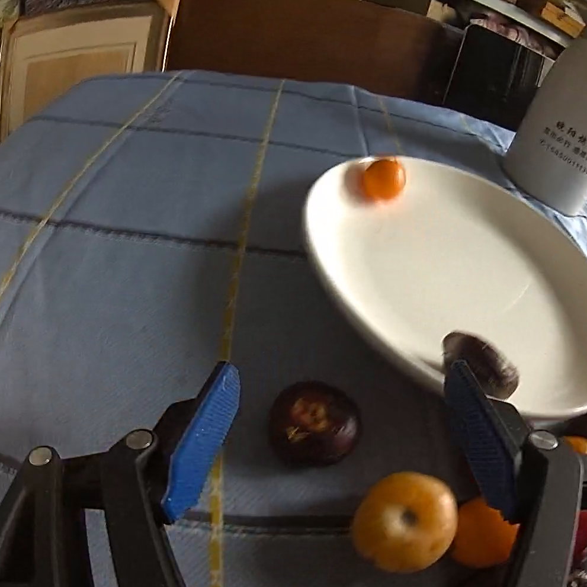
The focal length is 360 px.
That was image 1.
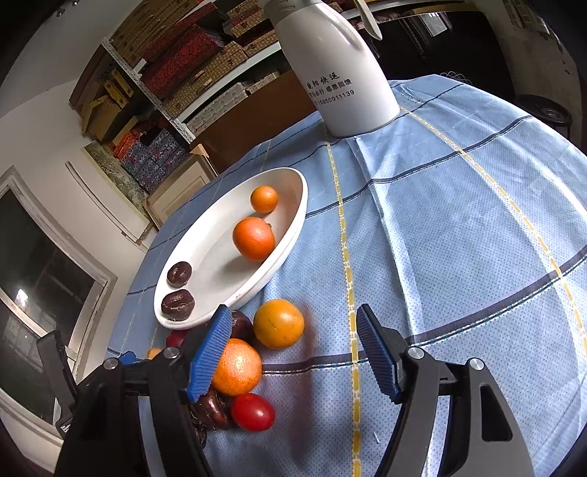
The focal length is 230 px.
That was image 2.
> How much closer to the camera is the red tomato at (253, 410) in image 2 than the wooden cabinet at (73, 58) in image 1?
60.3 cm.
